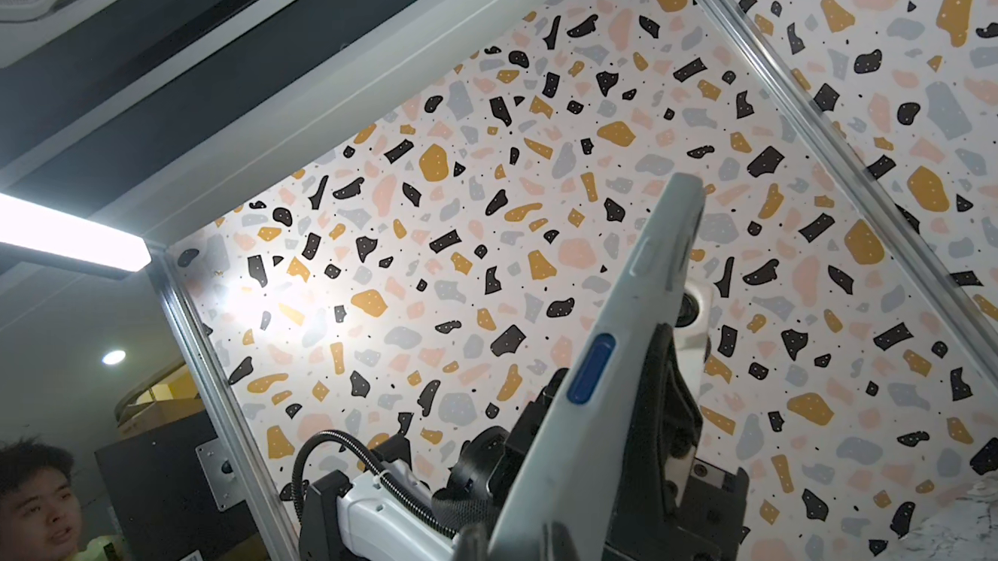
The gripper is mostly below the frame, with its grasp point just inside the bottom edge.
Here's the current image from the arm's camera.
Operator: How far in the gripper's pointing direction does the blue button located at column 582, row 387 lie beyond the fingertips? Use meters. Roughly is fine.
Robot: 0.03
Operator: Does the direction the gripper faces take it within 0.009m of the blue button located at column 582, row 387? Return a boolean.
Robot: False
